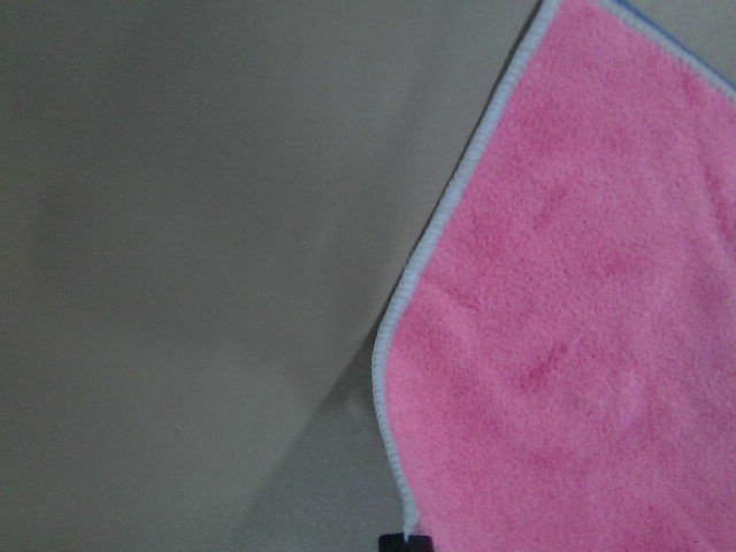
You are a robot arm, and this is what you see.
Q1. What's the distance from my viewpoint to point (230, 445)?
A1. About 21.0 cm.

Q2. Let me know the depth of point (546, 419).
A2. About 22.6 cm.

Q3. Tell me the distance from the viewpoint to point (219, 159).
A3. About 19.8 cm.

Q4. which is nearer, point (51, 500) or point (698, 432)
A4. Point (51, 500).

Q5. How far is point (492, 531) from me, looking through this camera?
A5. About 22.7 cm.

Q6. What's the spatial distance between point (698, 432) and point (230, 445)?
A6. About 20.6 cm.

